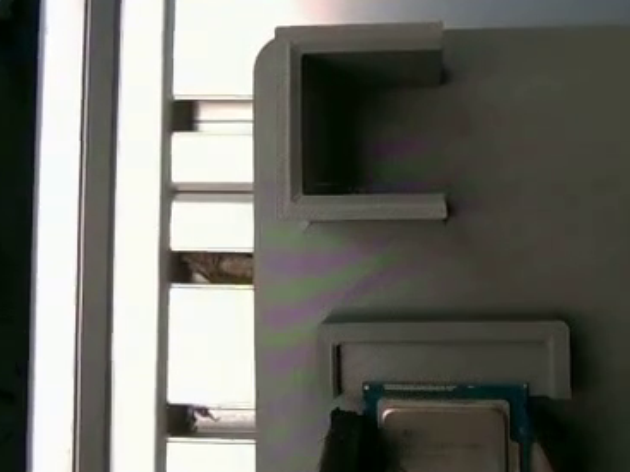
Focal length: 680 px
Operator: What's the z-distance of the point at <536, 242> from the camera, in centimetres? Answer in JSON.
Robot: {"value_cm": 16.1}
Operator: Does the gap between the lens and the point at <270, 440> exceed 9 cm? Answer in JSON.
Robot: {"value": true}
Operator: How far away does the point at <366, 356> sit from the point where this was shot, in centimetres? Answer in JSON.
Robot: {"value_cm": 16.1}
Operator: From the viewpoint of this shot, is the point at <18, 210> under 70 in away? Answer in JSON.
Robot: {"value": true}
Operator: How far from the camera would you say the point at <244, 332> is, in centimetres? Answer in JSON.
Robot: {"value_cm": 18.3}
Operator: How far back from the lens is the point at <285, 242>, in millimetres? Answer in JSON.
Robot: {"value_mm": 172}
